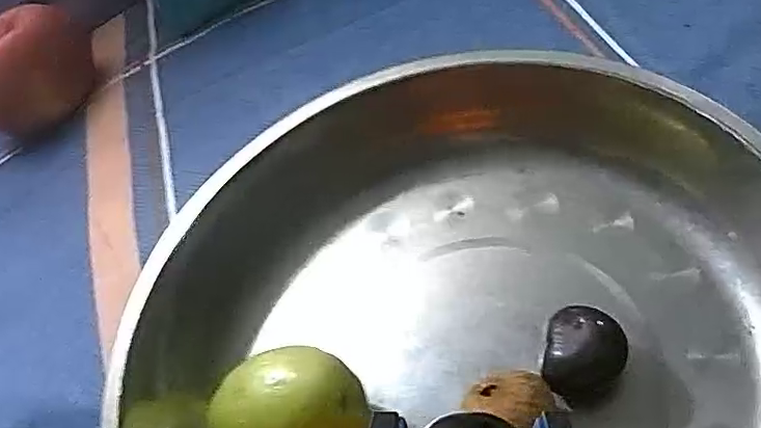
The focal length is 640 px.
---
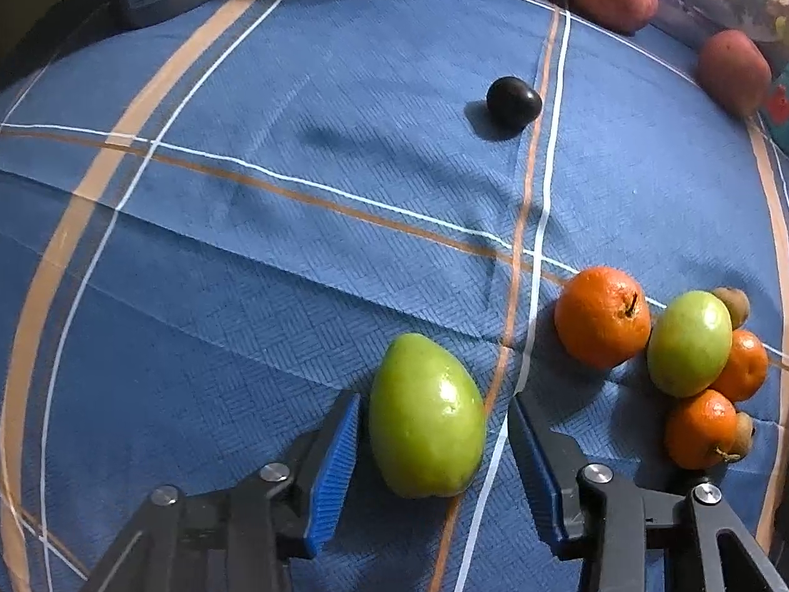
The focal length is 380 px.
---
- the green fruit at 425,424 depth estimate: 0.103 m
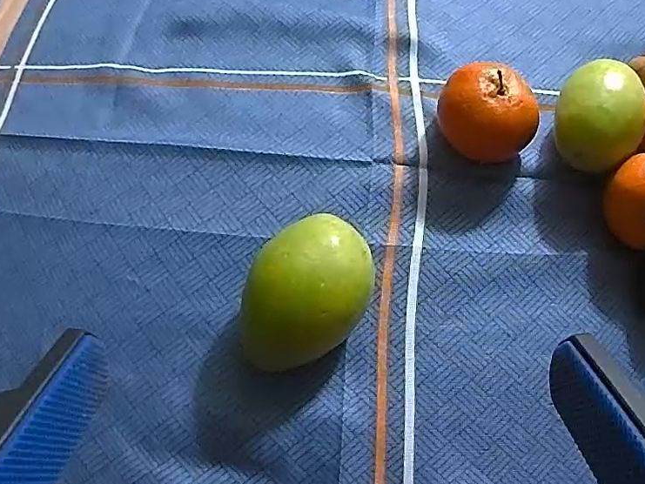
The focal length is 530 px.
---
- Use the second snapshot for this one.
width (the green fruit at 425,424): 0.036 m
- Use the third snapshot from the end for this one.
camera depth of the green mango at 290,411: 0.165 m
